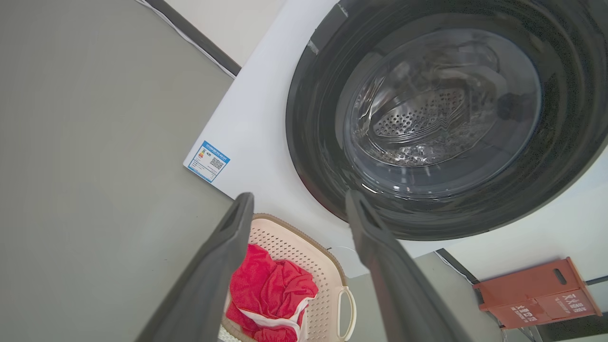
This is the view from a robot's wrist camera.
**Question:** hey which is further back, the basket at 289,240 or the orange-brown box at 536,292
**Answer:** The orange-brown box is deeper.

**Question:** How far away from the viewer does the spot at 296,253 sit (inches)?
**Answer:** Approximately 22.6 in.

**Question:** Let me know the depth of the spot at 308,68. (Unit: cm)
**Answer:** Depth: 36.5 cm.

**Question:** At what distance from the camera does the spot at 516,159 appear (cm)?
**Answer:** 39.3 cm from the camera.

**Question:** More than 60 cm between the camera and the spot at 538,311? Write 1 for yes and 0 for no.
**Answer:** 1

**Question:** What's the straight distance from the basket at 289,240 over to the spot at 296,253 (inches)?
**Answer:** About 1.6 in, straight-line.

